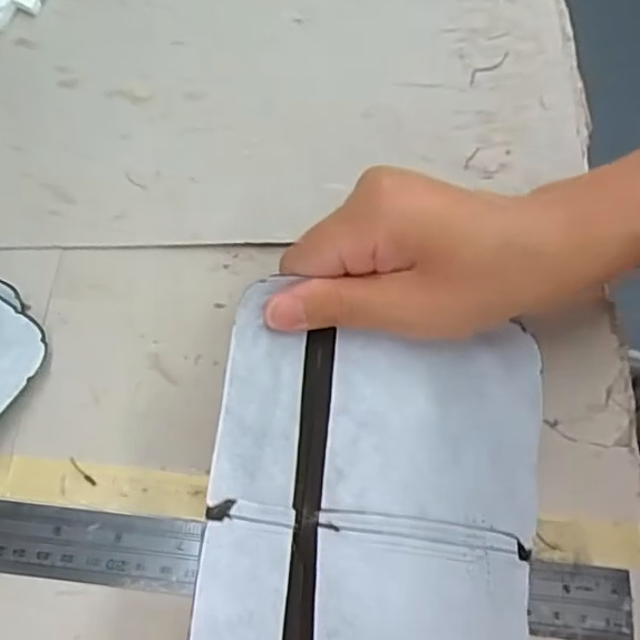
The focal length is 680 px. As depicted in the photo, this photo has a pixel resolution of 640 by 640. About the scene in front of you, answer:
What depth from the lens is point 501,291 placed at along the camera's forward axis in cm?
25.7

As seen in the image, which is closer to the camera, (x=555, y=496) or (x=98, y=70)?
(x=555, y=496)

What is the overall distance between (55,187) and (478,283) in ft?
0.697

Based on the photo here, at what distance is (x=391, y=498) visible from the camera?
24.5cm

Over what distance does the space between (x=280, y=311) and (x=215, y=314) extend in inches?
2.51

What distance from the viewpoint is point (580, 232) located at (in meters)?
0.262

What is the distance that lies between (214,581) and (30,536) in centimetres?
9.2

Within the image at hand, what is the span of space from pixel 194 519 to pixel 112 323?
0.325 feet

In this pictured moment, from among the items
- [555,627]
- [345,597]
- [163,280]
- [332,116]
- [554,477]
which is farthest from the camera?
[332,116]

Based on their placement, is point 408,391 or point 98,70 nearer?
point 408,391

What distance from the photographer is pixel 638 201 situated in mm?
271

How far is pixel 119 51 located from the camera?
372 millimetres

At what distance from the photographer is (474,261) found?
250mm

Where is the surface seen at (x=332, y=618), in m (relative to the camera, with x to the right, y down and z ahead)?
(0.004, 0.102, 0.223)

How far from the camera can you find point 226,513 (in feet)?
0.757

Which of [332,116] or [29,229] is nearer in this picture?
[29,229]

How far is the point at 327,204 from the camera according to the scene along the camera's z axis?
1.107 feet

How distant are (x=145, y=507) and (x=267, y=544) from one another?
6.7cm

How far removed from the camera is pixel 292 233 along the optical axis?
32.6 centimetres

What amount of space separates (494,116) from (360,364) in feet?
0.563

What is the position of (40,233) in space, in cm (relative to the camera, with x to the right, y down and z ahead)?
(-13.4, -4.1, 32.4)

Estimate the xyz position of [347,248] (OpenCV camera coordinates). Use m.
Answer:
(0.009, -0.025, 0.253)

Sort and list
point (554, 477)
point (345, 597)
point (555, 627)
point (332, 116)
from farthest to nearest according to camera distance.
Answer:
point (332, 116) → point (554, 477) → point (555, 627) → point (345, 597)
